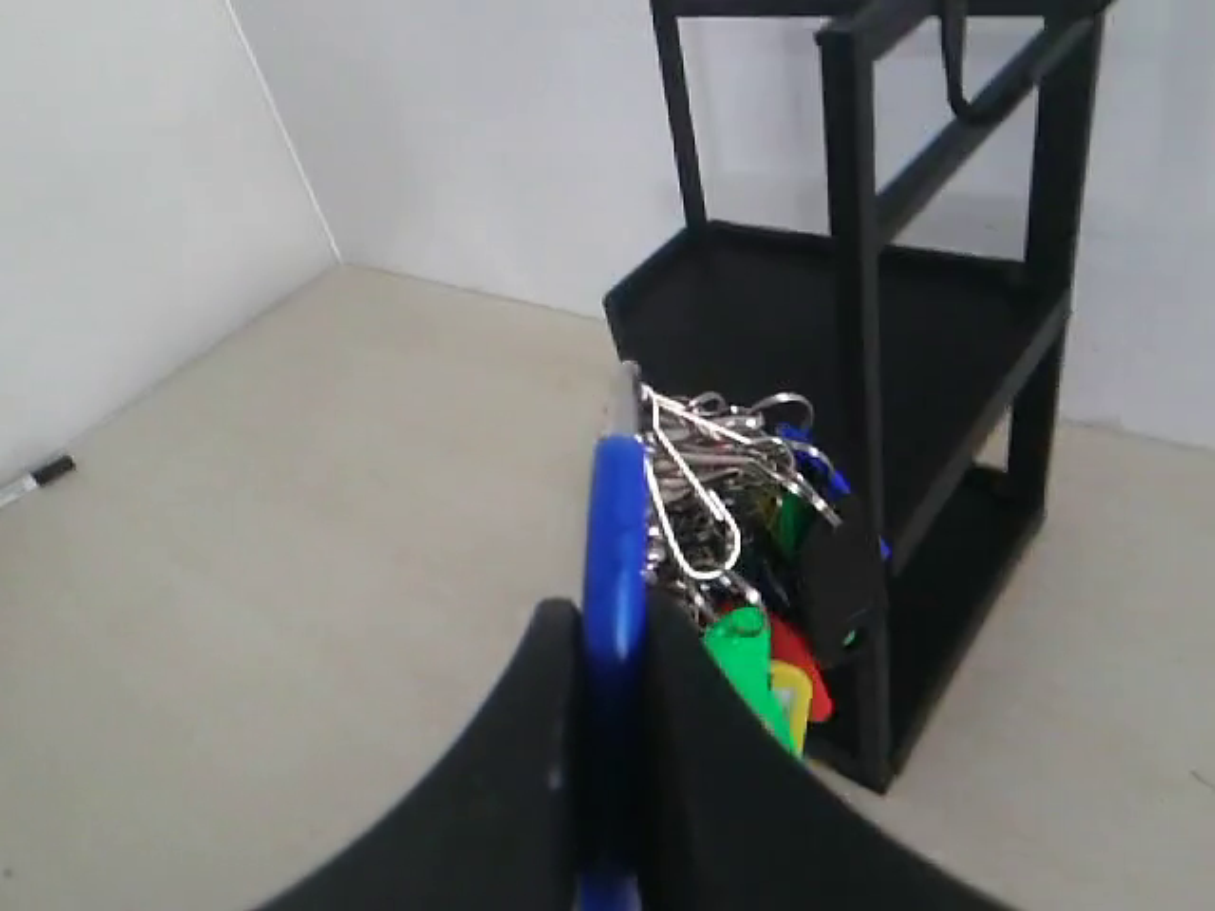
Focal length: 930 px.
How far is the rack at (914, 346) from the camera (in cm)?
52.6
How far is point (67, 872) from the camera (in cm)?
54.2
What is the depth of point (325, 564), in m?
0.711
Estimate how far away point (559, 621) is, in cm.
10.7
